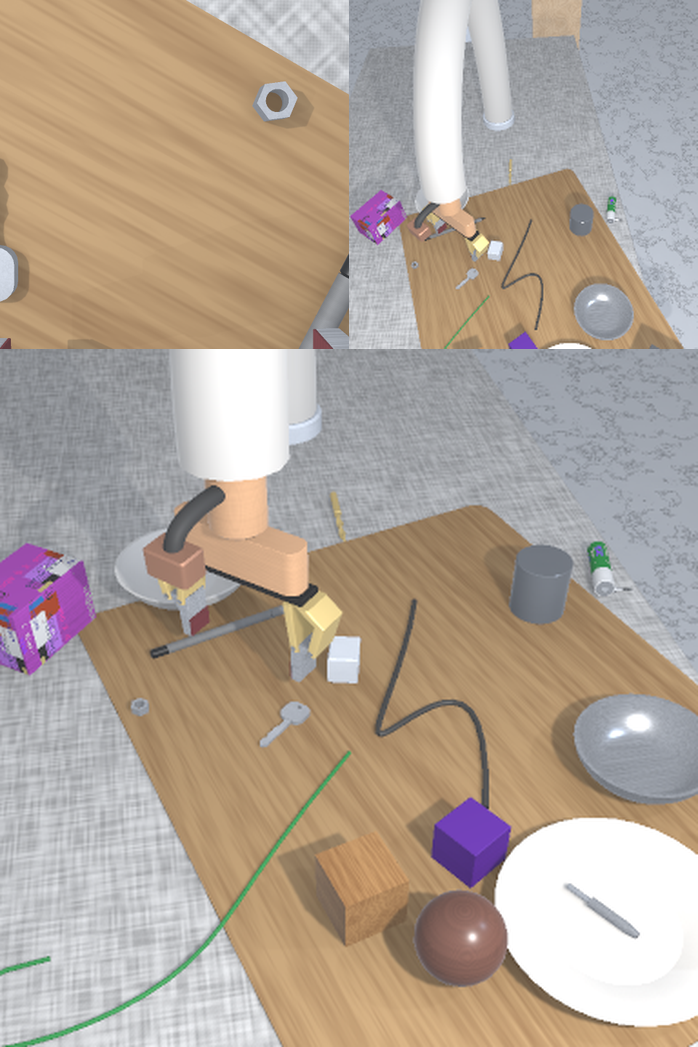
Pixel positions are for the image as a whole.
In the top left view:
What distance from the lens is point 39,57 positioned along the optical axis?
0.428 ft

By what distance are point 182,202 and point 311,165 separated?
5.1cm

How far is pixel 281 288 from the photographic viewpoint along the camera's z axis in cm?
13.8

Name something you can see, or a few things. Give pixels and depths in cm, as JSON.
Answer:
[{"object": "nut", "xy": [284, 96], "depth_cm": 13.1}]

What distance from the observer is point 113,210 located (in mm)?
134

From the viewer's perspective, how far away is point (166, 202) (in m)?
0.14

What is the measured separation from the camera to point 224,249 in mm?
137

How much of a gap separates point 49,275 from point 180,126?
2.98 inches

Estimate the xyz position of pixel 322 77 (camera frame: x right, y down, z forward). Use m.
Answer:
(0.057, -0.037, 0.137)

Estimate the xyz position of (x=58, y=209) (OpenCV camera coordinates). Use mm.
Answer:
(-44, 13, 133)

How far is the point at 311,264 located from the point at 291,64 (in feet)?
0.25

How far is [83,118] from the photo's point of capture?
0.13 meters

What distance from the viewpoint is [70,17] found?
0.13m

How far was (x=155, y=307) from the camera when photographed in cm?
13.7

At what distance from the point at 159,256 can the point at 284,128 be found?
0.224 ft
